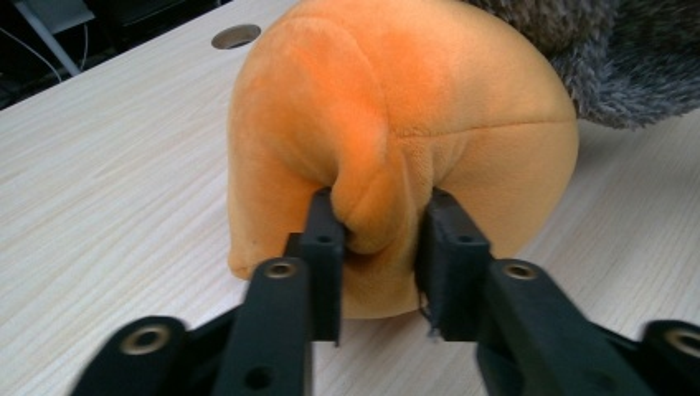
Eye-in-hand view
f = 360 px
[request] So is the spot at pixel (x=89, y=32) further from the camera than 70 cm, would you say? Return a boolean.
[reply] True
[request] Compared with the spot at pixel (x=545, y=223), is the spot at pixel (x=322, y=150) closer to the camera? Return a boolean.
[reply] True
[request] What's the z-distance of the orange plush @ (x=397, y=99) from the camera (cm)?
[reply] 8.7 cm.
[request] Compare the depth of the spot at pixel (x=269, y=81) and the spot at pixel (x=684, y=193). Which is farther?
[reply] The spot at pixel (x=684, y=193).
[request] Does the gap between the lens and the spot at pixel (x=539, y=144) exceed 30 cm? Return a boolean.
[reply] False
[request] please estimate depth for the spot at pixel (x=451, y=73)
In cm, please.
[reply] 10.2 cm.
[request] How long would a straight line from the spot at pixel (x=451, y=73) to the orange plush @ (x=397, y=99) be (cm)?
[reply] 2.5 cm.
